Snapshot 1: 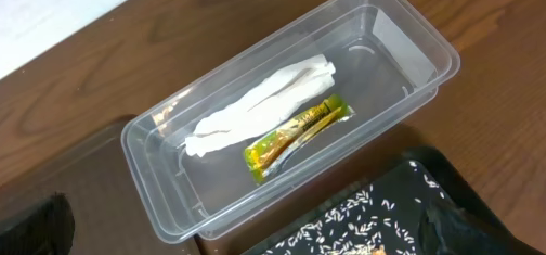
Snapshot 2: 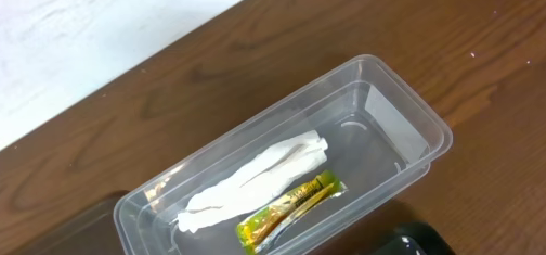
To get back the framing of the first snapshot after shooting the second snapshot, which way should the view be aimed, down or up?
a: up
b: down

b: down

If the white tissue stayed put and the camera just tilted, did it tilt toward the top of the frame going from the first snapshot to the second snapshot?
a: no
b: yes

b: yes

